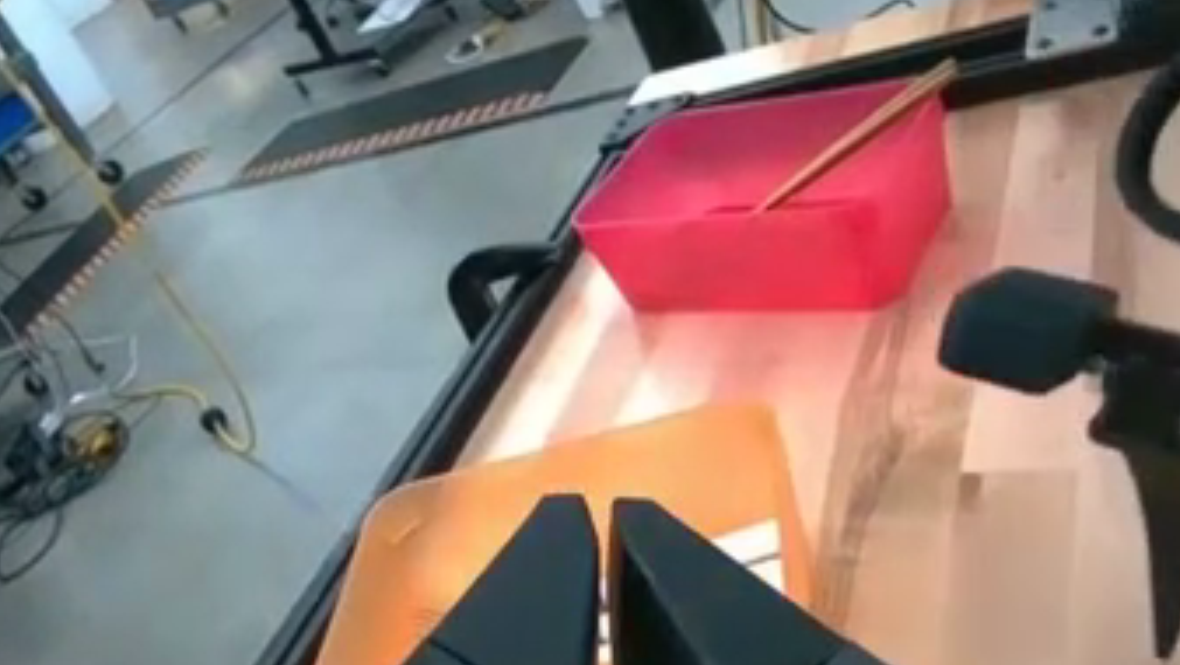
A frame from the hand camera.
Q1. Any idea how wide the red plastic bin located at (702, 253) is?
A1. Best guess: 201 mm.

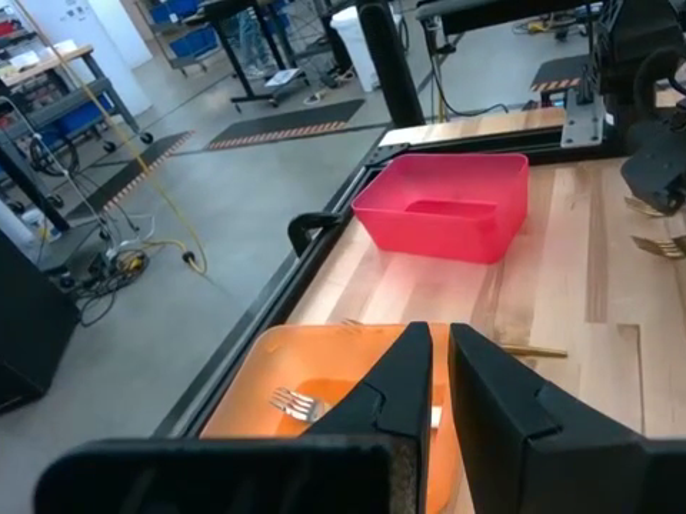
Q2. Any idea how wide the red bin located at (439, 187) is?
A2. Best guess: 198 mm.

